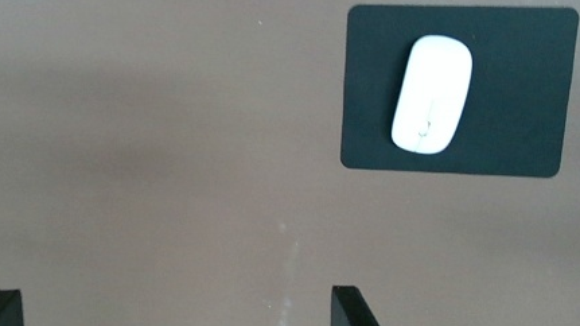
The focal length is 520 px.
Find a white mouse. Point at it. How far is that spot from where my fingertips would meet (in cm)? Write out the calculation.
Where the fingertips would meet: pixel (180, 297), depth ≈ 16.4 cm
White mouse: pixel (438, 80), depth ≈ 48.1 cm
Ahead = object depth − fingertip depth = 48.1 − 16.4 = 31.7 cm
Right of the fingertips ≈ 21.9 cm
Down from the fingertips ≈ -8.1 cm
Distance = √(ahead² + right² + down²) = √(31.7² + 21.9² + (-8.1)²) = 39.4 cm
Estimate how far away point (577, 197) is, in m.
0.501
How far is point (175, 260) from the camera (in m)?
0.574
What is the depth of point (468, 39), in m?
0.490
